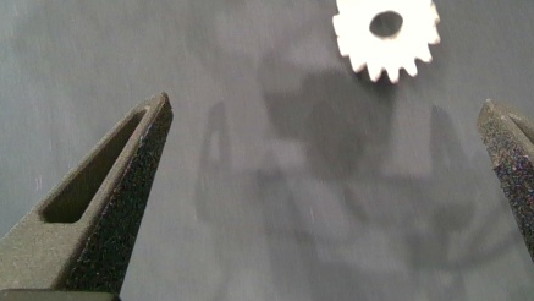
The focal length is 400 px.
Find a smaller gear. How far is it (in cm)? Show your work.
Position in the image: (385, 21)
Edges: (338, 40), (435, 7)
Apparent span = sqrt((435 - 338)^2 + (40 - 7)^2) = 102 px
Actual span: about 4.2 cm
Distance = focal length * actual span / apparent span = 400 * 4.2 / 102 = 16.5 cm
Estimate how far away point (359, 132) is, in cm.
19.1
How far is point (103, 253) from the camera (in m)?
0.079
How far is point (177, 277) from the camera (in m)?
0.200
